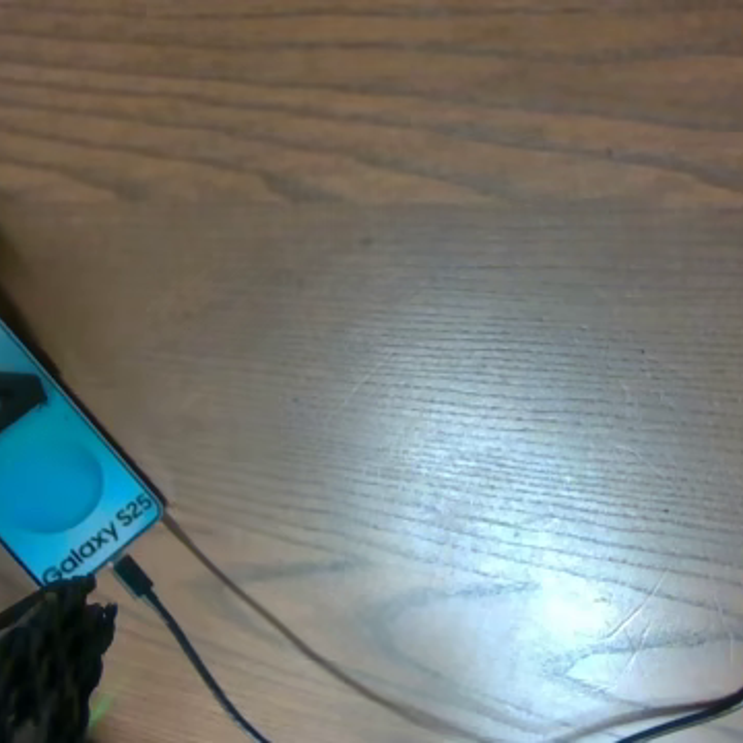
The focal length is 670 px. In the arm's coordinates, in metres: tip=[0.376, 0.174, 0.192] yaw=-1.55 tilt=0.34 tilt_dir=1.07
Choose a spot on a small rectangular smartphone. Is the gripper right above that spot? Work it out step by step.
Small rectangular smartphone: pixel (50, 483)
Where the gripper would land: (548, 334)
Offset right in the image ≈ -0.244 m
Offset up in the image ≈ -0.089 m
Image right, in the arm's axes = (cos(yaw), sin(yaw)) = (cos(-1.55), sin(-1.55)) = (0.021, -1.000)
Image up, in the arm's axes = (-sin(yaw), cos(yaw)) = (1.000, 0.021)
Move = offset right × image right + offset up × image up = -0.244 × (0.021, -1.000) + (-0.089) × (1.000, 0.021) = (-0.094, 0.242) m
New position = tip + move = (0.376, 0.174) + (-0.094, 0.242) = (0.282, 0.416) m
Distance to move = √((-0.094)² + 0.242²) = 0.260 m
Lined up (within 0.02 m)? 0.260 ≥ 0.02, so no
